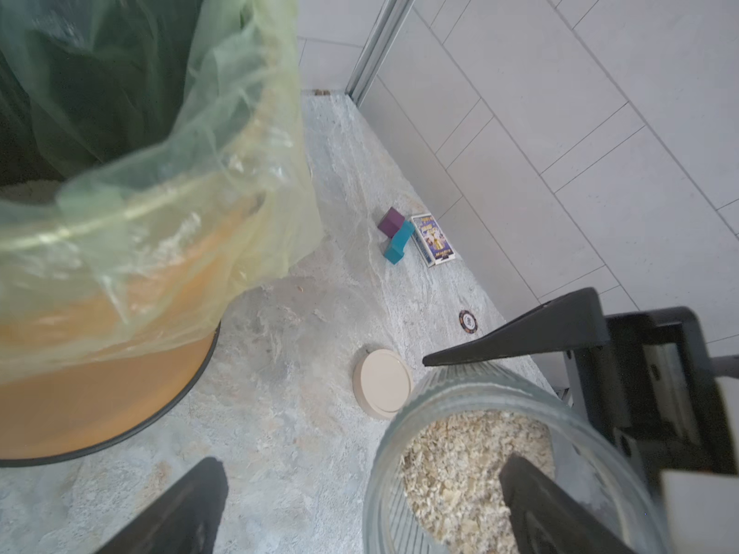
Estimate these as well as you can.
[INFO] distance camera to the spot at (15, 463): 0.21m.
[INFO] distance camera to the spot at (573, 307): 0.12m.
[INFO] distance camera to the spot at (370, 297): 0.45m.
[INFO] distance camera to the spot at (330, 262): 0.44m.
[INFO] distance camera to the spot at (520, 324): 0.13m.
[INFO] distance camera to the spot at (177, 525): 0.07m.
